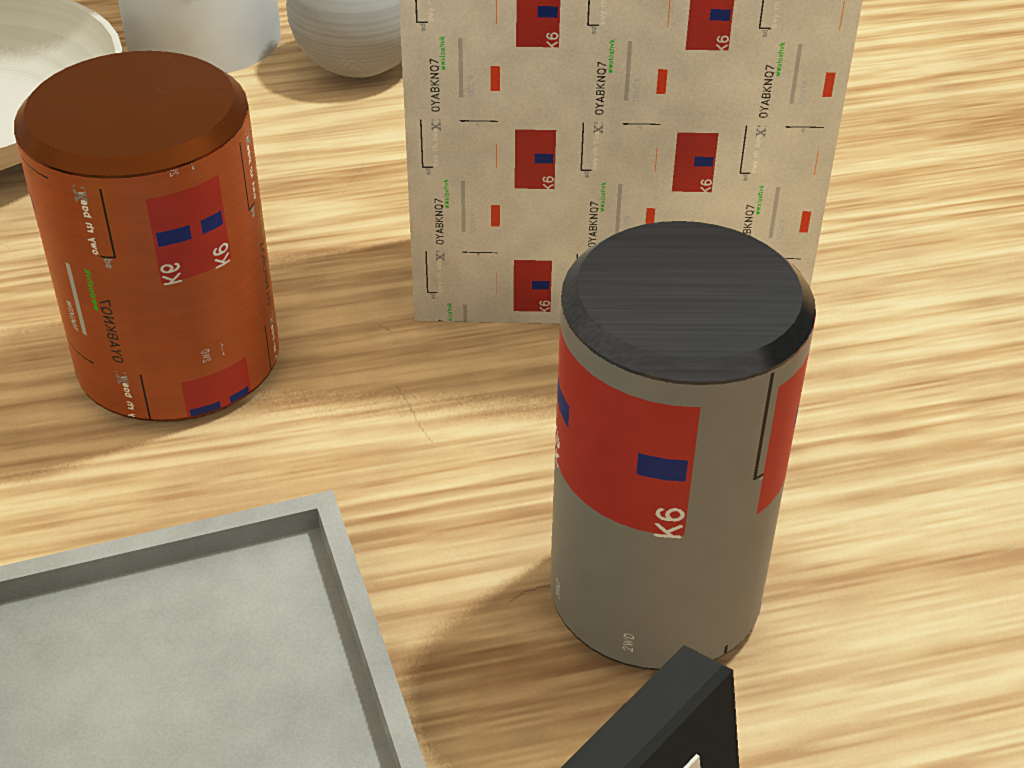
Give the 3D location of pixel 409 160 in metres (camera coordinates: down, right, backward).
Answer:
(-0.078, -0.036, -0.505)

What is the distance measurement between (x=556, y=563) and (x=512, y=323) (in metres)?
0.145

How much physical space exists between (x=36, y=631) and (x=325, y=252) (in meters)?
0.209

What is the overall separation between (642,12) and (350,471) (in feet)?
0.593

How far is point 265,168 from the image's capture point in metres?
0.633

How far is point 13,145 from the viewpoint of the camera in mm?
588

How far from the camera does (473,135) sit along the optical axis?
1.633 feet

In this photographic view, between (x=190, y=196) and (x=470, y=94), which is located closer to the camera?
(x=190, y=196)

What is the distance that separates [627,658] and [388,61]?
34.9 centimetres

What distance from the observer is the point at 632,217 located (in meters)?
0.519

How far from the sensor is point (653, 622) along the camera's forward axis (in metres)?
0.412

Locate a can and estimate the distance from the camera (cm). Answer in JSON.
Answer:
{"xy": [152, 231], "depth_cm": 45.3}

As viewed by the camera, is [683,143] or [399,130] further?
[399,130]

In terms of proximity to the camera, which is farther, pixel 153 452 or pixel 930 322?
pixel 930 322

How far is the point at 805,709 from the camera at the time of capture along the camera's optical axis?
16.59 inches

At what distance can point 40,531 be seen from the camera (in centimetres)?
47.1

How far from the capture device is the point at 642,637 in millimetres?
417

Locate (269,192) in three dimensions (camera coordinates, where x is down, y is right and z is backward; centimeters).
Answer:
(-8.2, -10.4, -61.9)
